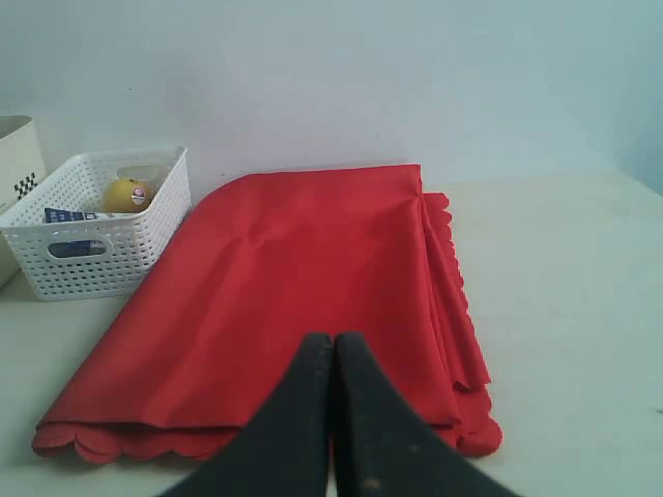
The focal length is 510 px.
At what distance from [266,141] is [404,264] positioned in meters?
0.274

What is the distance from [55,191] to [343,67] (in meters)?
0.366

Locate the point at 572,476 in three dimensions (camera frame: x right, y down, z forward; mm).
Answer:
(145, 148, 308)

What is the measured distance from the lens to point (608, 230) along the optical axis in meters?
0.567

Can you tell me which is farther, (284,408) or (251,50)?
(251,50)

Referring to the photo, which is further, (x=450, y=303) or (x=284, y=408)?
(x=450, y=303)

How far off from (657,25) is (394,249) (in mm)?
425

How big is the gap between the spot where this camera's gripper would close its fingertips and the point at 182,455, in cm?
25.6

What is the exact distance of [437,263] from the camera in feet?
1.641

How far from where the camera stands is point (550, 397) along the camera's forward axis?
36.3 cm

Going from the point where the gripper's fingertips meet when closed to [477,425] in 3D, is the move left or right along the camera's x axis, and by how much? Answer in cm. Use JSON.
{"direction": "right", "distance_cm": 9.6}

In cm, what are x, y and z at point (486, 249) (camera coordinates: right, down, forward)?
(16.8, 2.2, 54.6)

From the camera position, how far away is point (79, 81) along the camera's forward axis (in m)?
0.621

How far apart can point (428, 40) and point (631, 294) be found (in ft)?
1.161

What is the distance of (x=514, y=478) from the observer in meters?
0.309

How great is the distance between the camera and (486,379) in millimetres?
371

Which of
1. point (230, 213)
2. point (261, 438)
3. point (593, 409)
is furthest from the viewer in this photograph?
point (230, 213)

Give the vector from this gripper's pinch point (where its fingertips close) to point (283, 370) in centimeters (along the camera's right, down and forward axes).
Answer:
(-3.6, 7.4, 26.9)

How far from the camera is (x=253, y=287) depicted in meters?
0.490

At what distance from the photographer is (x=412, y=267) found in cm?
48.0

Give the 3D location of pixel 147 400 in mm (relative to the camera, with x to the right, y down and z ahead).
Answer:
(-127, 120, 359)

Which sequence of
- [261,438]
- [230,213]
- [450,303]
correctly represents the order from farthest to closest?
[230,213] > [450,303] > [261,438]

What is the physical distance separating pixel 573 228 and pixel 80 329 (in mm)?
521

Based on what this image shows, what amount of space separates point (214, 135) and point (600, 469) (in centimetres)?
53.6

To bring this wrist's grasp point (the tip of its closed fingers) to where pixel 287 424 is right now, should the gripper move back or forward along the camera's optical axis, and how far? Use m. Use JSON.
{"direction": "back", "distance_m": 0.042}

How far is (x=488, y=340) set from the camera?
1.376 ft
